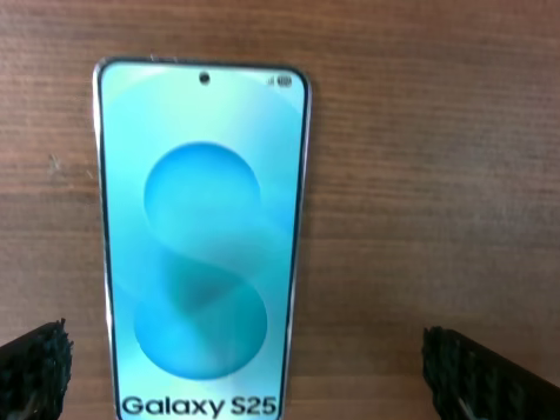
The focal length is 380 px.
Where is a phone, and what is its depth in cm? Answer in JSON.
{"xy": [202, 122], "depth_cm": 12.8}
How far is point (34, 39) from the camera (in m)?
0.124
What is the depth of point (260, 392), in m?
0.158
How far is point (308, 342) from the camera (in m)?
0.164
